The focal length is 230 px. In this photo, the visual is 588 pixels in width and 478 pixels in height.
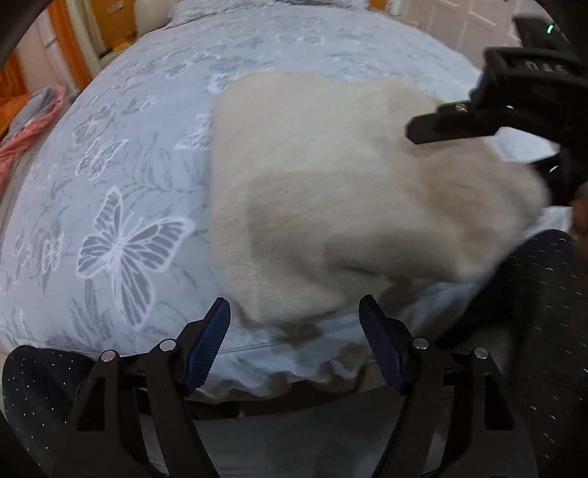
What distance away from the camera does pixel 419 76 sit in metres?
0.342

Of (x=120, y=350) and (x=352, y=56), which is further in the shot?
(x=352, y=56)

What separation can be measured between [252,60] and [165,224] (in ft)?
1.247

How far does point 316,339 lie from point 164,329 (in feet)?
0.415

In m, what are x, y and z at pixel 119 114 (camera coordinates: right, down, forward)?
(-0.334, -0.240, 0.287)

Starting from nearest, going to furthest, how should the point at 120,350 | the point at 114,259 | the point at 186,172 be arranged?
the point at 120,350 → the point at 114,259 → the point at 186,172

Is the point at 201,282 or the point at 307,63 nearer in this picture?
the point at 201,282

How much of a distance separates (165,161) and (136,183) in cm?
4.4

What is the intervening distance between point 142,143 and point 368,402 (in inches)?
15.76

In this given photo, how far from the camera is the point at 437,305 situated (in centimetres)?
17.8

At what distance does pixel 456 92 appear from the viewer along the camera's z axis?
1.089 ft

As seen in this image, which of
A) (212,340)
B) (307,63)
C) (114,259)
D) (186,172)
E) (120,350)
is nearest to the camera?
(212,340)

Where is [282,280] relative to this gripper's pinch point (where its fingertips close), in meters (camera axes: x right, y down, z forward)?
(-0.007, -0.009, 0.010)

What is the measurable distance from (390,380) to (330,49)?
58.3 cm

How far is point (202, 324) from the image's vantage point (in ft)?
0.284

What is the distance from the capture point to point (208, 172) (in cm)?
21.4

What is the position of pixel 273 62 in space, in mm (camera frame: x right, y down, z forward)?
(-38, -339, 335)

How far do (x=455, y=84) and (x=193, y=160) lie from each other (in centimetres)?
62.2

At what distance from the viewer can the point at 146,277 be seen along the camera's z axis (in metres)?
0.168

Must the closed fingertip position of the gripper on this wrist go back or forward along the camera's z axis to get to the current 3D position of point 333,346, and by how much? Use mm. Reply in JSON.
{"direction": "forward", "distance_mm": 39}

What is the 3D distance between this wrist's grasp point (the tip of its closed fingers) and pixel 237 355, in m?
0.080

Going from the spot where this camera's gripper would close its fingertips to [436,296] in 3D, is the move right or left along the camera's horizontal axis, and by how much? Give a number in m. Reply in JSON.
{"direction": "right", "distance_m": 0.132}

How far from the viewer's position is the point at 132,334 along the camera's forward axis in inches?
6.01

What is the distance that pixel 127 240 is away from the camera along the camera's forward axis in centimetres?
18.1

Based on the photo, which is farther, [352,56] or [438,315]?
[352,56]

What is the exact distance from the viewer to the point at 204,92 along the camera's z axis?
0.288 meters

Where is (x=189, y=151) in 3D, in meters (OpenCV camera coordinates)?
(-0.121, -0.102, 0.228)
